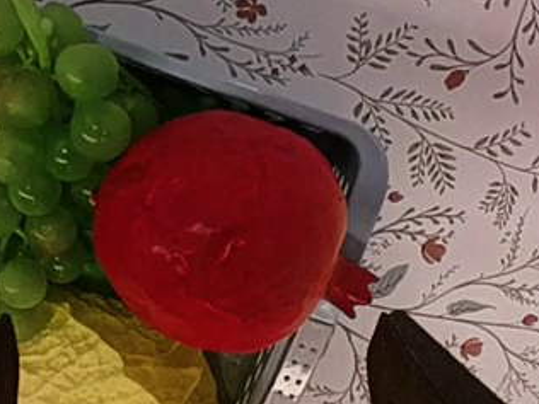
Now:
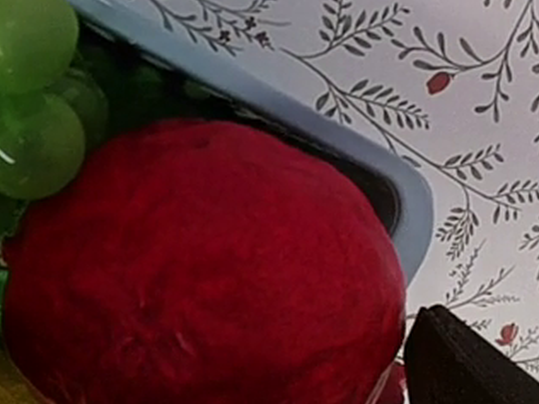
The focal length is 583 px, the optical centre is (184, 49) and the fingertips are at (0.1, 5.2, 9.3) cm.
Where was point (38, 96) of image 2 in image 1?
[102, 102]
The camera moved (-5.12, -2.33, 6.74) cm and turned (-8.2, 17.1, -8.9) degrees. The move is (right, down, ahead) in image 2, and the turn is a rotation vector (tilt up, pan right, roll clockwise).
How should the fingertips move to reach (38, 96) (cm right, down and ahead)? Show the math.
In image 1: (102, 102)
Lens distortion: small
Without the rotation = (102, 102) rotated by (8.2, -17.1, 8.9) degrees = (-90, -10)
Shift in x = -90 - 38 = -128 px
Pixels from centre = -90 - 184 = -274 px
Depth = (focal length * move right - pixels from centre * move ahead) / shift = (583 * (-5.12) - (-274) * 6.74) / (-128) = (-2984.96 - (-1846.76)) / (-128) = -1138.2 / (-128) = 8.9 cm
Right of the camera = (x - centre x) * depth / focal length = (38 - 184) * 8.9 / 583 = -2.2 cm
Down from the camera = (y - centre y) * depth / focal length = (96 - 49) * 8.9 / 583 = 0.7 cm
From the fingertips = (right, down, depth) - fingertips = (-2.2, 0.7, 8.9) - (0.1, 5.2, 9.3) = (-2.3, -4.5, -0.4) cm
If I closed now, would that point be between the fingertips? no
